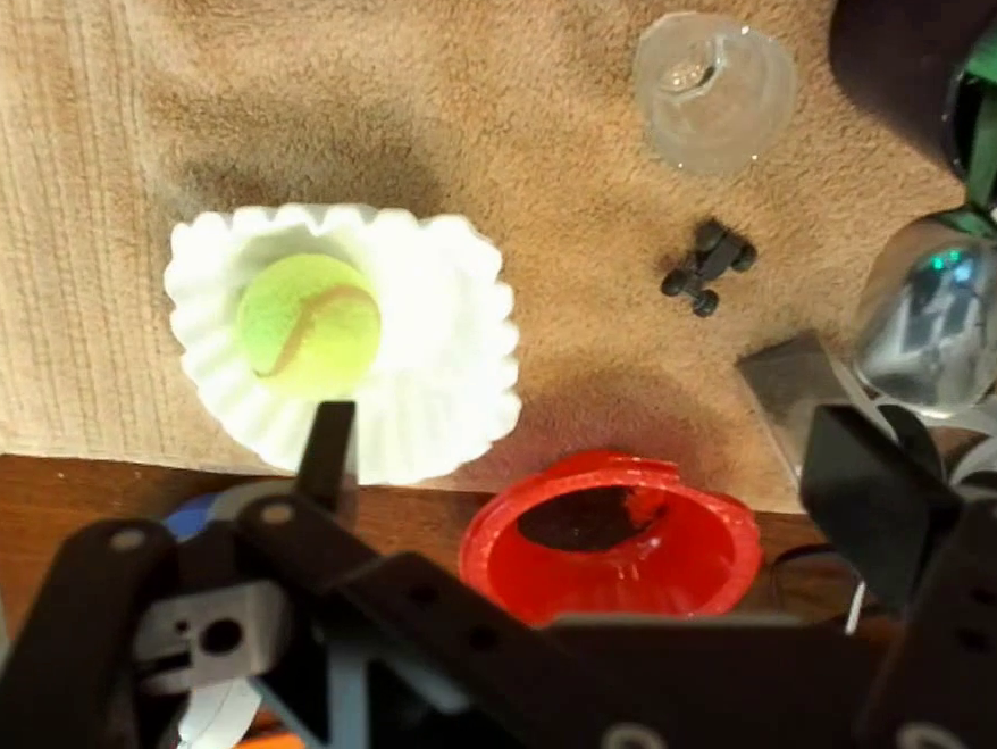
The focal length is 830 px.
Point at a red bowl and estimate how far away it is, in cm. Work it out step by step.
Position in the image: (737, 567)
Edges: (462, 543), (758, 529)
Size in the image = sqrt((758 - 462)**2 + (543 - 529)**2) = 296 px
Real size ~ 14.2 cm
Distance = focal length * real size / size in the image = 830 * 14.2 / 296 = 39.8 cm
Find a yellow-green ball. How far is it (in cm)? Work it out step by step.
Position in the image: (309, 326)
Edges: (287, 398), (329, 255)
Size in the image = sqrt((329 - 287)**2 + (398 - 255)**2) = 149 px
Real size ~ 6.4 cm
Distance = focal length * real size / size in the image = 830 * 6.4 / 149 = 35.7 cm
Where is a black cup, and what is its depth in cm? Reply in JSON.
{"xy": [908, 40], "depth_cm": 27.6}
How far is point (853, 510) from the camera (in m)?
0.142
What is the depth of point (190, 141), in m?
0.352
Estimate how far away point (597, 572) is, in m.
0.472
